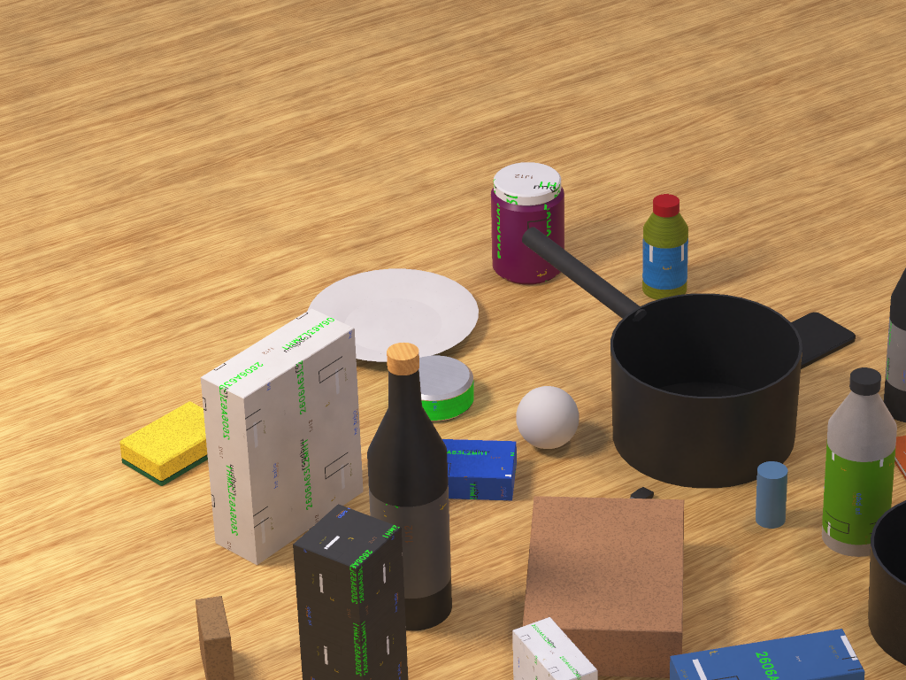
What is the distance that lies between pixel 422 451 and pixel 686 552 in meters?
0.346

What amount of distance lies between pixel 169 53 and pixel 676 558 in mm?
1337

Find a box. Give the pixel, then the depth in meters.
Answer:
[481,469], 2.922 meters

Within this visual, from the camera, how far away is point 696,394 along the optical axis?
120.91 inches

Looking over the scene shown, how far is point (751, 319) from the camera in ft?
9.935

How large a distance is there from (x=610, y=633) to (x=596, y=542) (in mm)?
136

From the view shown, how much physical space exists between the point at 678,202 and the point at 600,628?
0.693m

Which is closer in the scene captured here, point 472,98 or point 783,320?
point 783,320

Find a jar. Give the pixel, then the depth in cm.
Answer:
[522, 211], 321.5 cm

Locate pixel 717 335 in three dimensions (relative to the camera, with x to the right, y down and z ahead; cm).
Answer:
(28.6, -0.5, 305.6)

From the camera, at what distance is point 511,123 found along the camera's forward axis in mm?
3597

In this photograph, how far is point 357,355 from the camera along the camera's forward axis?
3130 mm

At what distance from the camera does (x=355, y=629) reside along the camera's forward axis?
252.9 centimetres

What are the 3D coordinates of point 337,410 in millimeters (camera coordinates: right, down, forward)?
(-117, 71, 2858)

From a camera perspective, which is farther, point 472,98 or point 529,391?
point 472,98

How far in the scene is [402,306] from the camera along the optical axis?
323.4 cm

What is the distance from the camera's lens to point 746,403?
2879 mm

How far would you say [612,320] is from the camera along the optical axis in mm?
3207
